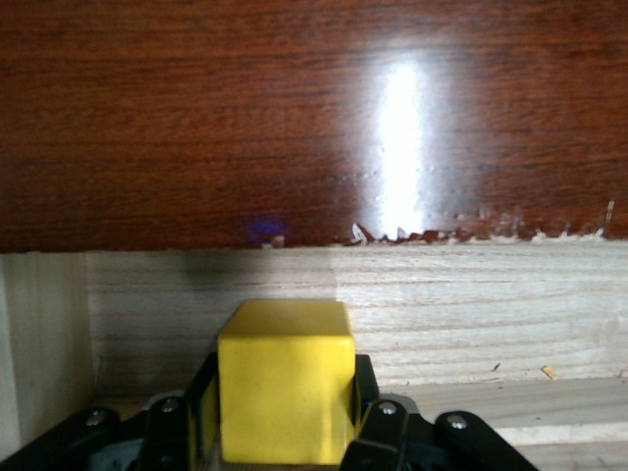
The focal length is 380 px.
**How far back from the lens is the yellow block seen at (286, 393)? Give it in cm.**
approx. 14.1 cm

**Which is nearer to the camera, would you say: pixel (46, 195) or pixel (245, 450)?**
pixel (46, 195)

**How far back from the lens is pixel (79, 436)? Give it in cm.**
approx. 10.0 cm

**How far off is pixel (185, 43) from whoever took this picture? Give it in cm.**
approx. 9.0 cm

**From the camera's point of view, is pixel (25, 328) or pixel (135, 113) farther away?**
pixel (25, 328)

